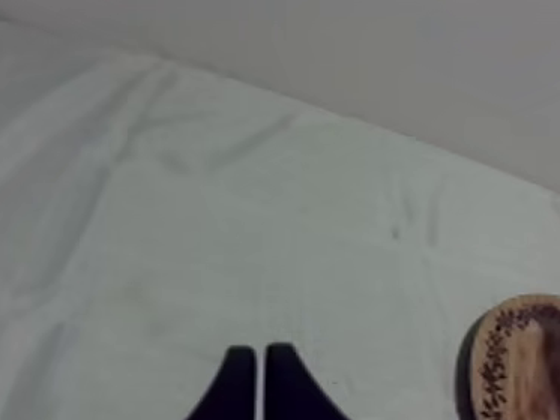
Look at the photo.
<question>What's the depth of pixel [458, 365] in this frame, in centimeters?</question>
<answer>41.2 centimeters</answer>
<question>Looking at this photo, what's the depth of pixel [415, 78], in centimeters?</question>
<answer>68.0 centimeters</answer>
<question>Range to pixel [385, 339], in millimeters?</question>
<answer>410 millimeters</answer>
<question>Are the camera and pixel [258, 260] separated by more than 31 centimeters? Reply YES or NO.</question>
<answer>YES</answer>
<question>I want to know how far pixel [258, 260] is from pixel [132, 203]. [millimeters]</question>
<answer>107 millimeters</answer>
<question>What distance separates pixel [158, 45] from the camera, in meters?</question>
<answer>0.659 meters</answer>
